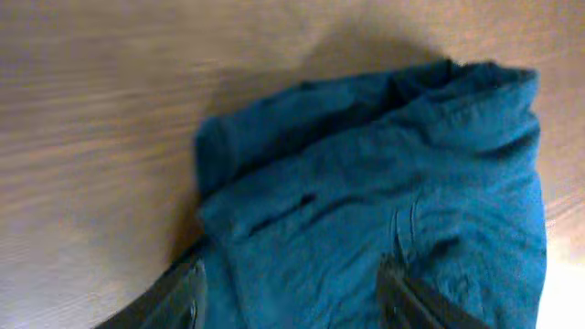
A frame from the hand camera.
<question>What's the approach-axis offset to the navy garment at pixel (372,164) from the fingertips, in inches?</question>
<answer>4.2 inches.</answer>
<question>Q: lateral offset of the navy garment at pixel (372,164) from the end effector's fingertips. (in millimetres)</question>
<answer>53 millimetres right.</answer>
